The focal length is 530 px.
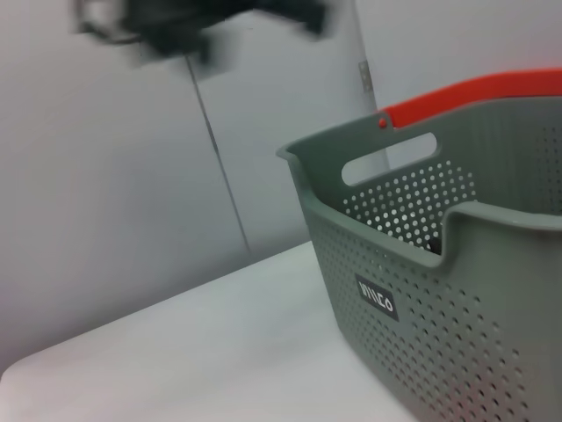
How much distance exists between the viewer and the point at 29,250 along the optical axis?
0.716 meters

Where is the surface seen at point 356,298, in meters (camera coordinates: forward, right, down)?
(0.414, 0.054, 0.066)

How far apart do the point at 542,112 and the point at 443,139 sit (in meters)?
0.095

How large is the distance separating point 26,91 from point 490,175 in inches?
21.95

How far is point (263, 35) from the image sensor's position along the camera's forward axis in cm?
73.5

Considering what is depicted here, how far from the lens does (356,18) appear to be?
759 mm

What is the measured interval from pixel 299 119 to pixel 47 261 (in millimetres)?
402

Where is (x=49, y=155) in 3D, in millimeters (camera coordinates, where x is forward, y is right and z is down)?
(694, -306, -76)

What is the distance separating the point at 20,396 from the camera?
0.599m

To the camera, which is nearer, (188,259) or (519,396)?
(519,396)

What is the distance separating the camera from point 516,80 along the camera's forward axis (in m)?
0.511

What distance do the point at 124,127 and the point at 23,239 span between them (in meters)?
0.199

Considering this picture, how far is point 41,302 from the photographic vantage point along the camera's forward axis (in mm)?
737

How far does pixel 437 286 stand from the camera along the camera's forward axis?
0.926ft

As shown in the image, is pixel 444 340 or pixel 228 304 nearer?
pixel 444 340

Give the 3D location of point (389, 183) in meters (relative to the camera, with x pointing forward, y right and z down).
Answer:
(0.554, 0.108, -0.032)

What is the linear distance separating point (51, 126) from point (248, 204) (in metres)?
0.283

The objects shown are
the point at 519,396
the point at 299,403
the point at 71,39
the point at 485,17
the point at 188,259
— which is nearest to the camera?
the point at 519,396

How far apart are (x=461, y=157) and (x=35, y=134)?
519 millimetres

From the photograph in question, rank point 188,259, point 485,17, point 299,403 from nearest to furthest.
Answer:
point 299,403, point 485,17, point 188,259

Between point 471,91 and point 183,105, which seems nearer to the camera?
point 471,91

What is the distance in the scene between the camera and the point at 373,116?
53.0cm

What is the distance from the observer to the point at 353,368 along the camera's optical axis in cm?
47.4
